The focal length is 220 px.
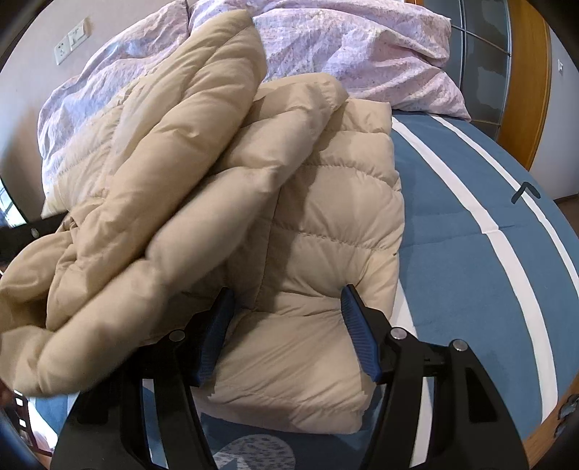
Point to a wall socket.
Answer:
[71, 42]

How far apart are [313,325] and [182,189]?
8.4 centimetres

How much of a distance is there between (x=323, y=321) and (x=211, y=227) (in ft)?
0.237

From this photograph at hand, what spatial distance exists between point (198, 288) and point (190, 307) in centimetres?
1.1

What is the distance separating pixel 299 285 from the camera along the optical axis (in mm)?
111

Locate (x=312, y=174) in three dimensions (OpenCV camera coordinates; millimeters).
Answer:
(12, -31, 111)

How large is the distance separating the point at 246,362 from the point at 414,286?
11.2 centimetres

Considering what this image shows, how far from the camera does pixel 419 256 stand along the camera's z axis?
0.465ft

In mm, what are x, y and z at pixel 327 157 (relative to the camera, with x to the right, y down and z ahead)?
(21, -42, 112)

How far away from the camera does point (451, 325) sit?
10.3 centimetres

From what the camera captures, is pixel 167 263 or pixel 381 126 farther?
pixel 381 126

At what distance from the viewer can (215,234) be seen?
2.70 inches

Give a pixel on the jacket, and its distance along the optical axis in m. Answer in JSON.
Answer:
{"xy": [311, 253], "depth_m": 0.108}

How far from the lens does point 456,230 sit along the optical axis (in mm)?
150

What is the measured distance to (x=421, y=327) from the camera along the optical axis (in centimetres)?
10.9

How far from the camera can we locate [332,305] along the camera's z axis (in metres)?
0.111

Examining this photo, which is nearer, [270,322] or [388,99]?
[270,322]

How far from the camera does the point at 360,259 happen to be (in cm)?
10.9

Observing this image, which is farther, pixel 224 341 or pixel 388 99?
pixel 388 99
